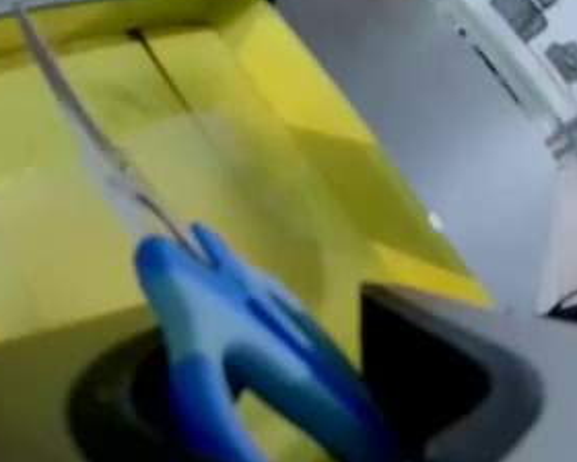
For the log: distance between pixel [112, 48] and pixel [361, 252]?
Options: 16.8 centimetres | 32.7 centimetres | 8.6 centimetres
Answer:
16.8 centimetres
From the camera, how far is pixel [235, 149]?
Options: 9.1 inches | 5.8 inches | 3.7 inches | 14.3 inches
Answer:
5.8 inches
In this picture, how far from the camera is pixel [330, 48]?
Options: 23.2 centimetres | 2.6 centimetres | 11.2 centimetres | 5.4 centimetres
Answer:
23.2 centimetres
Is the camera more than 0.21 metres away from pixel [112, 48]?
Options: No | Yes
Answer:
No
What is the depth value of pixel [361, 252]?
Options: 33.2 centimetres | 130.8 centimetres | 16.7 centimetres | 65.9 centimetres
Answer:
16.7 centimetres
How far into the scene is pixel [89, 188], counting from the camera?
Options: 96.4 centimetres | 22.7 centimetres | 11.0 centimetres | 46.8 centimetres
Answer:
11.0 centimetres
